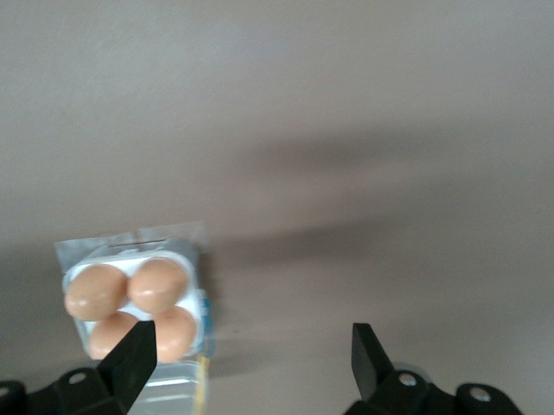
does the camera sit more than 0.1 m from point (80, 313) Yep
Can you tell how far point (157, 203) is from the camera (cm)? 28.2 cm
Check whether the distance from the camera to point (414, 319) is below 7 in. Nope
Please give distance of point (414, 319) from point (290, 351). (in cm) 12.7 cm
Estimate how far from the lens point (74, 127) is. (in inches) 10.2 in
